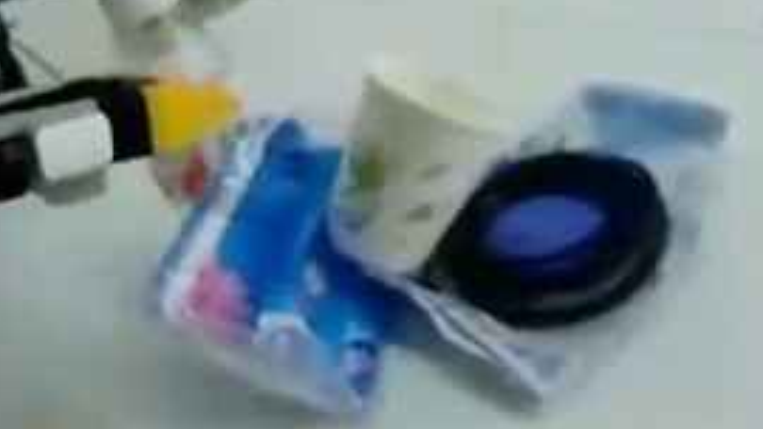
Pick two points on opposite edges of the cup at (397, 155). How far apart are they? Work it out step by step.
Real size ≈ 6.0 cm
Edge pixels: (352, 119), (463, 207)
Size in the image = √((463 − 352)² + (207 − 119)²) = 142 px
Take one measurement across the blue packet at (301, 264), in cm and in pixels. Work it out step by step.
Real size ≈ 10.4 cm
Edge pixels: (186, 209), (393, 308)
Size in the image = √((393 − 186)² + (308 − 209)²) = 229 px
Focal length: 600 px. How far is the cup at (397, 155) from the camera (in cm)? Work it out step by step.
Depth = focal length × real size ÷ size in the image = 600 × 6.0 ÷ 142 = 25.4 cm
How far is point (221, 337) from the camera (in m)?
0.209
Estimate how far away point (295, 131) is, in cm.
28.6
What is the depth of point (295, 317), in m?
0.223
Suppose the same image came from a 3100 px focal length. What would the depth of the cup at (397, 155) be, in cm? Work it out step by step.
Depth = focal length × real size ÷ size in the image = 3100 × 6.0 ÷ 142 = 131.0 cm
